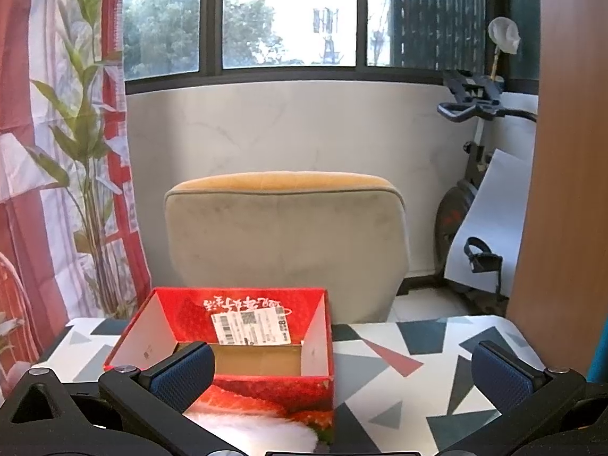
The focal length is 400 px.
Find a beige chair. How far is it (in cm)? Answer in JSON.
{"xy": [286, 241], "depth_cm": 66.3}
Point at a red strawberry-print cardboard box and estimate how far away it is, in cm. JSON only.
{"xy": [234, 347], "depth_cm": 69.2}
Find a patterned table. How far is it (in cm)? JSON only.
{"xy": [404, 368], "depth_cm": 67.0}
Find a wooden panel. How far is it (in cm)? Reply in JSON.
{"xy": [574, 118], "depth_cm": 57.6}
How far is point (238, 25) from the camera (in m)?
1.695
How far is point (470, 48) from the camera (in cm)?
193.3
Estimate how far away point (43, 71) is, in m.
0.582
